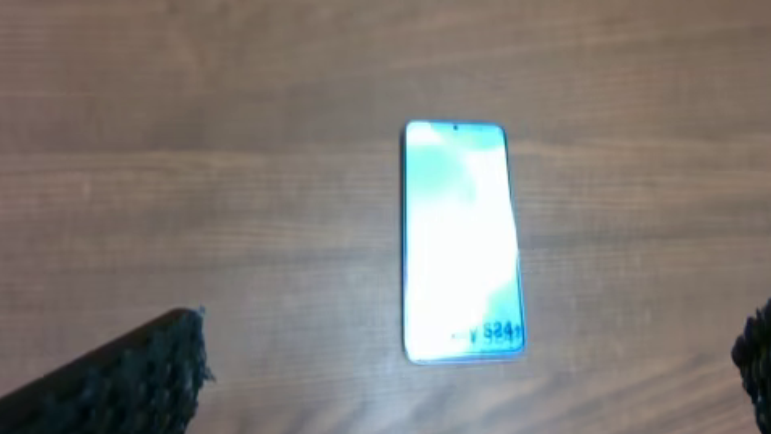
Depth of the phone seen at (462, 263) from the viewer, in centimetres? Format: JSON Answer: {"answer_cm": 34.0}
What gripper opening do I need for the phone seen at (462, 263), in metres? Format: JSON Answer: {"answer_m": 0.076}
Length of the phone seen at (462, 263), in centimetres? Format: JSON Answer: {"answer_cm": 16.0}
